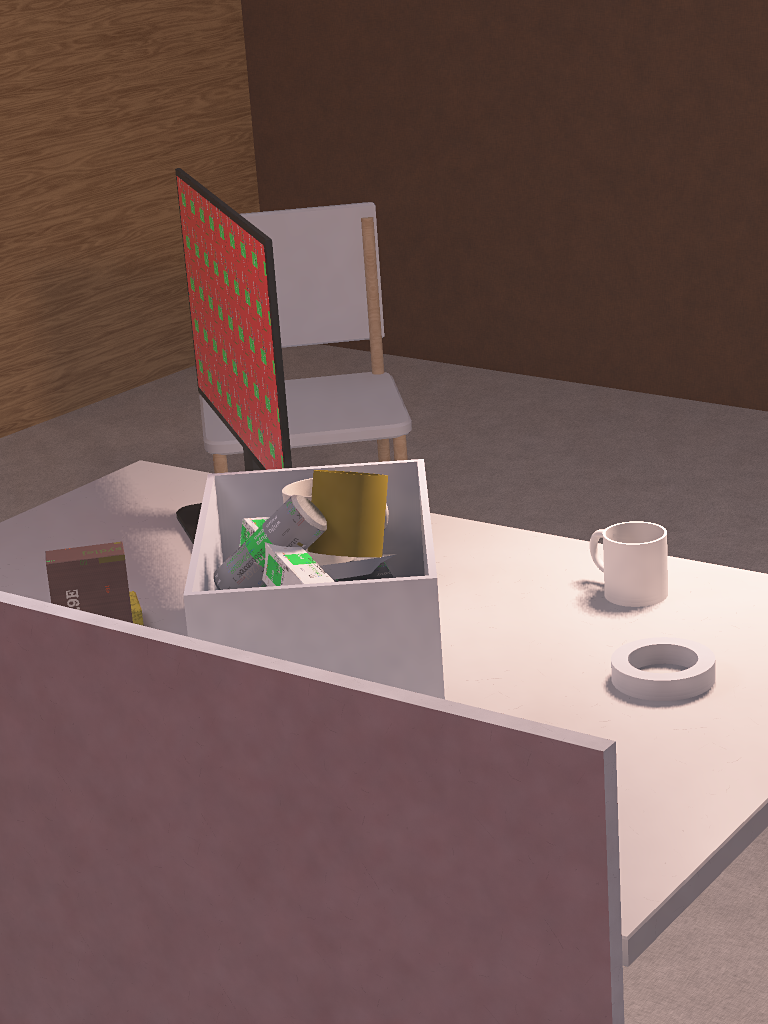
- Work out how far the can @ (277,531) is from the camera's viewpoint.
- 2.15 m
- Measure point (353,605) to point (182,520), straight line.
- 0.72 m
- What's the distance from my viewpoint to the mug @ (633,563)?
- 2.33 m
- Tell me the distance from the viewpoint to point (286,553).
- 2.13 m
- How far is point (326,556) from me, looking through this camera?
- 2.30 m
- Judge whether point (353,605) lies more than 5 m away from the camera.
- no
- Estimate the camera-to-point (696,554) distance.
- 4.59 m
